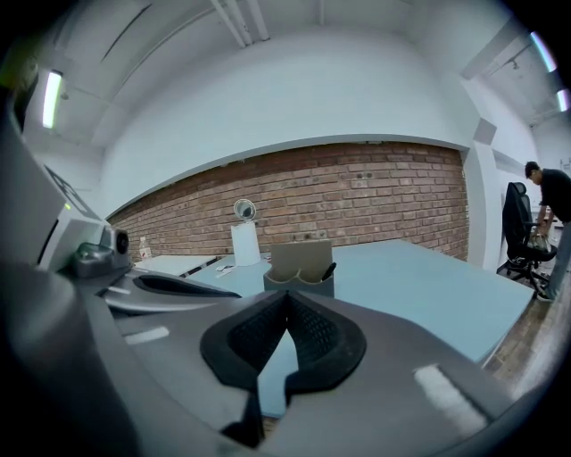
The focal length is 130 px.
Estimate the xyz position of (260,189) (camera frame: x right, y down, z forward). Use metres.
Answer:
(-0.170, -0.243, 0.859)

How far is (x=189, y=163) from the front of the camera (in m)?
0.784

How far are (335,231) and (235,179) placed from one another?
2.493 ft

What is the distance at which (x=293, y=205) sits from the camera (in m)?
0.836

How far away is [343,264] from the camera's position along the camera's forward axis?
53.2cm

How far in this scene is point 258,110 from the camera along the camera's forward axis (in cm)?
68.0

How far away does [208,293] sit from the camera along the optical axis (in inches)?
3.73

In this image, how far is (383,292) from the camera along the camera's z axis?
11.60 inches

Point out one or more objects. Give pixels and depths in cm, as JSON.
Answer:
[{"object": "holder", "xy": [302, 267], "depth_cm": 31.3}]

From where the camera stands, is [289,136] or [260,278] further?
[289,136]

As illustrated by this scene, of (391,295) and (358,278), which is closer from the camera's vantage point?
(391,295)

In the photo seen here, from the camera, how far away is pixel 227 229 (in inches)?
36.14

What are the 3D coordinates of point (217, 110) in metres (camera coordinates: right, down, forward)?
(-0.494, -0.828, 0.716)

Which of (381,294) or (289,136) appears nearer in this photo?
(381,294)

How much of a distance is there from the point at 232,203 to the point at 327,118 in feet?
2.673

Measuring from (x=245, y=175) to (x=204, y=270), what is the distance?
647 mm

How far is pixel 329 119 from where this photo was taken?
2.074 feet

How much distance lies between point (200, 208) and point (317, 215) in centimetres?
87.6
